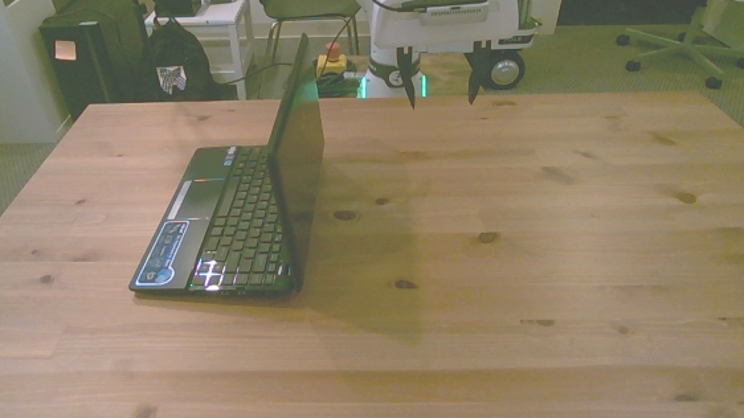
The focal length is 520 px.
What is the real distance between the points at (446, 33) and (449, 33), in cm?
0.4
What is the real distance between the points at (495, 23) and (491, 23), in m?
0.005
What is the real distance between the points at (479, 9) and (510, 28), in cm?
5.0
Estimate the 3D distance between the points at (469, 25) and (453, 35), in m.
0.02
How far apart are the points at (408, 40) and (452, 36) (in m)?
0.06
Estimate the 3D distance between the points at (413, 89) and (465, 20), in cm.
11.8
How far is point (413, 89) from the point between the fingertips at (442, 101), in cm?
5.3
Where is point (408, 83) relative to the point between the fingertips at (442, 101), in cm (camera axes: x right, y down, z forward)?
-5.5, -2.3, -2.4
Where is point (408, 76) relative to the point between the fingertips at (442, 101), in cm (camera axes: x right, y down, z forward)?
-5.6, -3.4, -3.0
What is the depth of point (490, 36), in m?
0.70
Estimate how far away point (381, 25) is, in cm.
69.6
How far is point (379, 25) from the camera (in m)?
0.69
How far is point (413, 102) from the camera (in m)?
0.76
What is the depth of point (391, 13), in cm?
69.1
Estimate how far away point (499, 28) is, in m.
0.70
